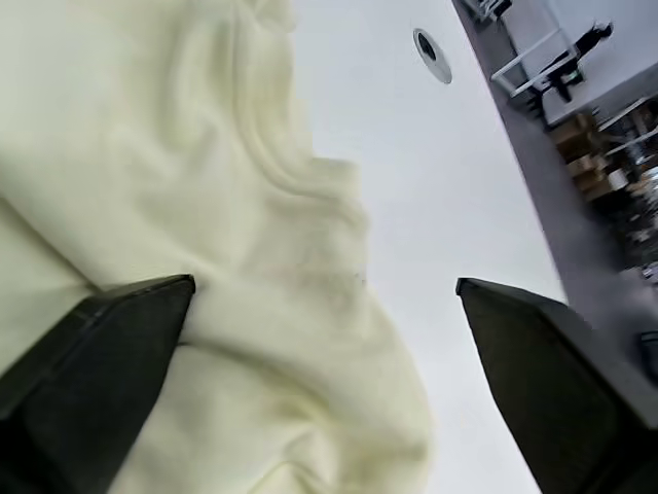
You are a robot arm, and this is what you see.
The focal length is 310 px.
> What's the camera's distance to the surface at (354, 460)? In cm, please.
About 10.0 cm
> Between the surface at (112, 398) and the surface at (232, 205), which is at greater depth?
The surface at (232, 205)
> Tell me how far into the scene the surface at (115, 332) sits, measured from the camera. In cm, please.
About 6.4 cm
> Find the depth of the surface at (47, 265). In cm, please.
About 7.9 cm
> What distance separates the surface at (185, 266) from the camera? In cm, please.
About 9.3 cm
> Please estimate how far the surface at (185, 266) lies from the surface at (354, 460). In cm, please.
About 8.1 cm
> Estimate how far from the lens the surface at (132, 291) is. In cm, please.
About 7.0 cm
